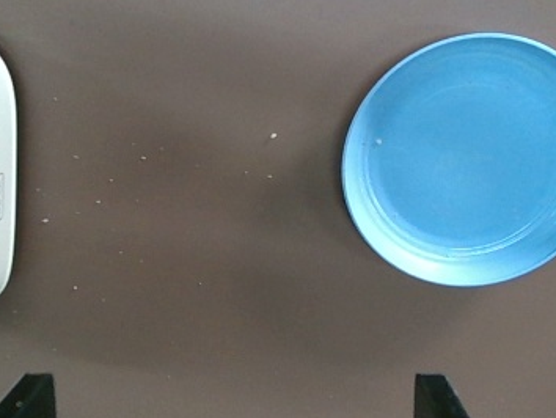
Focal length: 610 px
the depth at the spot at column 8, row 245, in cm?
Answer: about 48.0 cm
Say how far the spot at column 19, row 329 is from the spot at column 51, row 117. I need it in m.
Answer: about 0.197 m
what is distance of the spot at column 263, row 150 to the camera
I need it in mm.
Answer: about 472 mm
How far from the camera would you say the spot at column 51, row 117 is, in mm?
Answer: about 463 mm
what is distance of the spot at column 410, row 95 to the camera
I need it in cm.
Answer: about 44.5 cm
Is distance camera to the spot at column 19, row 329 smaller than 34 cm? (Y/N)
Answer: N
